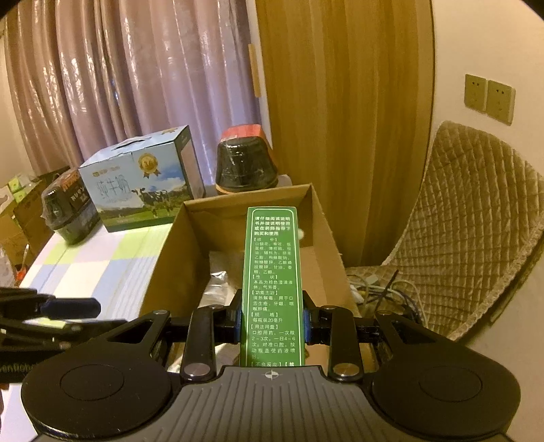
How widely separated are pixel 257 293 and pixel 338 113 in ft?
2.044

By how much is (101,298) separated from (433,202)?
0.837m

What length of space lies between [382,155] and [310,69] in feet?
1.082

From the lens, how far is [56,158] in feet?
4.324

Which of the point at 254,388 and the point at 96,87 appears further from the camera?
the point at 96,87

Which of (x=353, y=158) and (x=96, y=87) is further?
(x=96, y=87)

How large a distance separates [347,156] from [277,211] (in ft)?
2.024

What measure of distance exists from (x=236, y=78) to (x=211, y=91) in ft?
0.503

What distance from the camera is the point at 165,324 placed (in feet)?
0.269

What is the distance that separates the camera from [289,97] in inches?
22.51

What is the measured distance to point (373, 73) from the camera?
531 mm

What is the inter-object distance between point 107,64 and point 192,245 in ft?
4.520

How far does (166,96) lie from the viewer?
47.54 inches

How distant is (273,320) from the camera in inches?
4.33

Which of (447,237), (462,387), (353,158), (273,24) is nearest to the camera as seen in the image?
(462,387)

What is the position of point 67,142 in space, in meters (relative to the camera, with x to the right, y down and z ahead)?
(-1.325, -0.607, 1.188)

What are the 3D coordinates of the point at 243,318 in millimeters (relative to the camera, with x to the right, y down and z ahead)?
(-12, 37, 110)

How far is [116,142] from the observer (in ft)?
4.206

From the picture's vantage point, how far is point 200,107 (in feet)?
4.066

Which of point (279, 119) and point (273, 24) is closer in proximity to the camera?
point (273, 24)

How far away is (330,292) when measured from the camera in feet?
1.102

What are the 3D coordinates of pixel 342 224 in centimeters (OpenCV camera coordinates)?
(24.2, -3.9, 83.5)

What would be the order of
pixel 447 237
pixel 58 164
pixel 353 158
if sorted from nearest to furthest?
pixel 447 237, pixel 353 158, pixel 58 164
